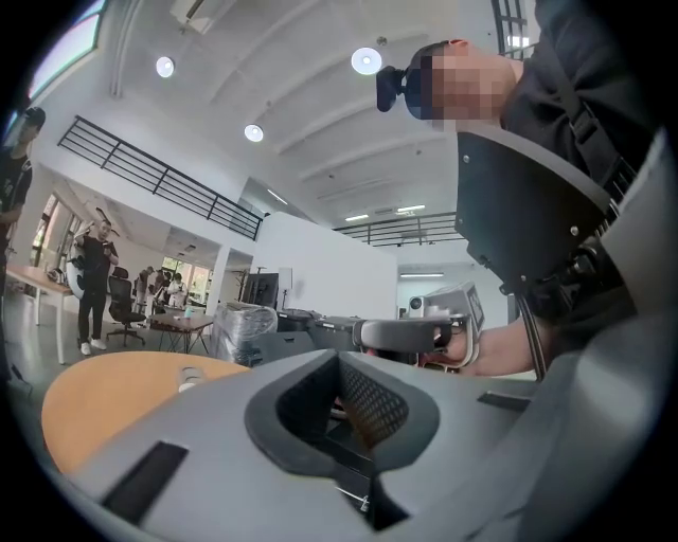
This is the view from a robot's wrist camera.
From where the picture was taken, the point at x=346, y=203 is about 8.5 meters away.
The point at x=414, y=238 has a depth from the camera of 5.2 meters.
The point at x=346, y=203 and the point at x=236, y=202 sit about 5.6 meters from each other.
The picture puts the point at x=236, y=202 at a depth of 5.1 meters.
In this image, the depth of the point at x=364, y=254 is roughly 3.4 meters.
